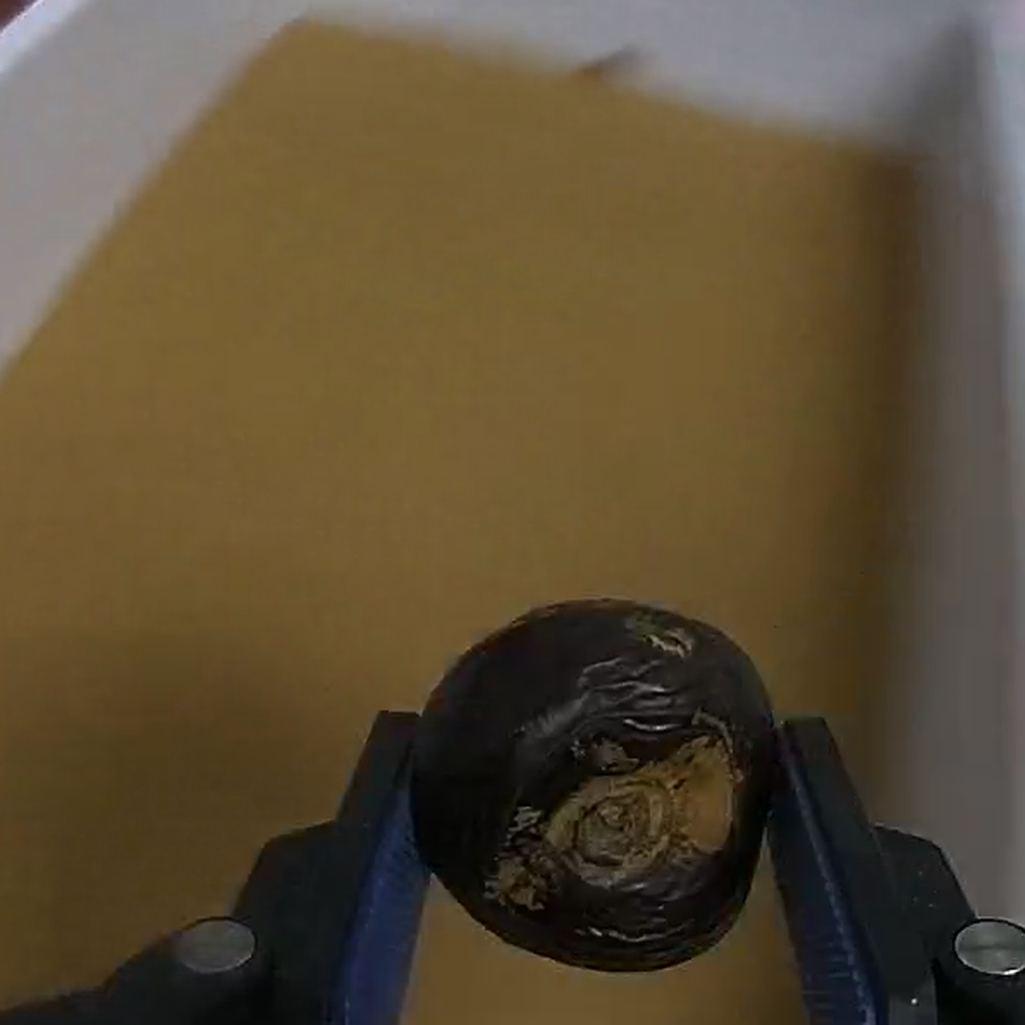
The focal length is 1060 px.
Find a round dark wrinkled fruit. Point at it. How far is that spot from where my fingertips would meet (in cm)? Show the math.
Where the fingertips would meet: pixel (592, 748), depth ≈ 13.1 cm
Round dark wrinkled fruit: pixel (594, 750), depth ≈ 10.4 cm
Ahead = object depth - fingertip depth = 10.4 - 13.1 = -2.7 cm
Right of the fingertips ≈ 0.0 cm
Down from the fingertips ≈ -0.7 cm
Straight-line distance = √(ahead² + right² + down²) = √((-2.7)² + 0.0² + (-0.7)²) = 2.8 cm
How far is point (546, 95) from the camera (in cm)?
42.3
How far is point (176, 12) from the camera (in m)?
0.32
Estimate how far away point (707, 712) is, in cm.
10.7
